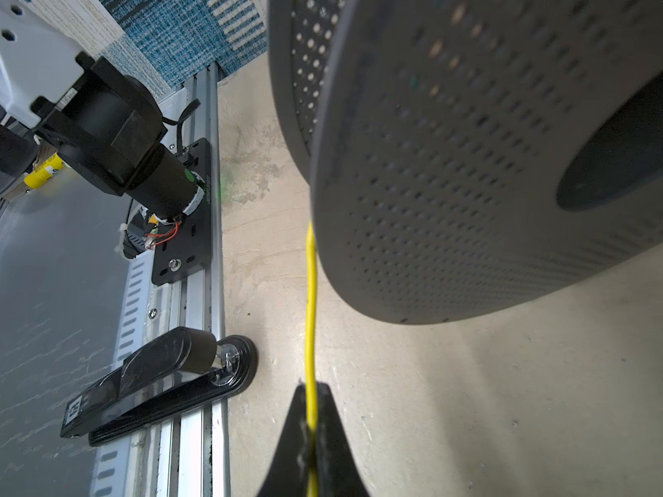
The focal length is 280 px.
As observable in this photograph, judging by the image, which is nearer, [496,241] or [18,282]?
[496,241]

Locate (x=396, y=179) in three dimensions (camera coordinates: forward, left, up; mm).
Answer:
(62, -14, 14)

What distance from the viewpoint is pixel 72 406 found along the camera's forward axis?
20.3cm

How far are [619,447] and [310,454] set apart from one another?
0.518ft

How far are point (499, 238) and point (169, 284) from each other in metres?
0.30

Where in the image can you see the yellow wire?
(310,301)

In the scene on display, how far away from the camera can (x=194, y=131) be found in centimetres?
41.5

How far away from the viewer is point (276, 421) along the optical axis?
0.19 metres

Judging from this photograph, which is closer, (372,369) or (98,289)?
(372,369)

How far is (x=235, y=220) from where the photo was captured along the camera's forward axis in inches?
11.66

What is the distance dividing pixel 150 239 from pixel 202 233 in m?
0.09

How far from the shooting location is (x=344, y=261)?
7.9 centimetres

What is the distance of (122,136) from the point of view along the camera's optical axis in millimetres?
225

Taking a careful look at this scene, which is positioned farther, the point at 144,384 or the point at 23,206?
the point at 23,206

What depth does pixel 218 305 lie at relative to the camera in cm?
25.4

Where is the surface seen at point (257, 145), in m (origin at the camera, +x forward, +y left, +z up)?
(0.342, 0.093, 0.119)

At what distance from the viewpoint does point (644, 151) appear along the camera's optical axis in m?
0.10

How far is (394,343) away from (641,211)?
128 mm
